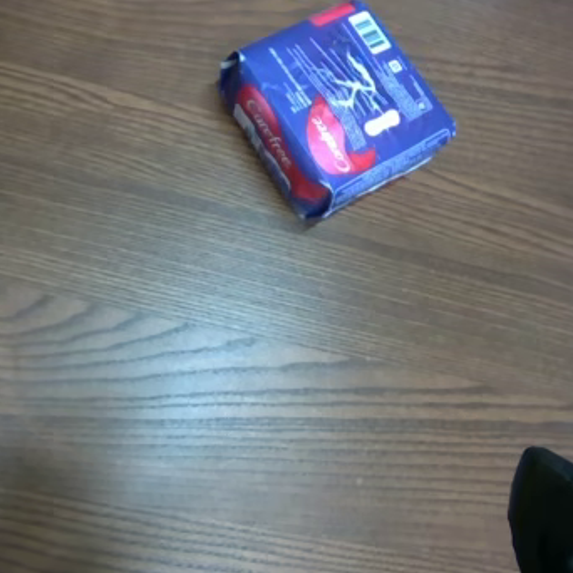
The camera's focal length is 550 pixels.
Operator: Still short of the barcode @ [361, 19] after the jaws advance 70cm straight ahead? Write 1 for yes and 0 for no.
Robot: 0
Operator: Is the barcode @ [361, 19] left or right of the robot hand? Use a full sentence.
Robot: To reach the barcode @ [361, 19], the hand has to go right.
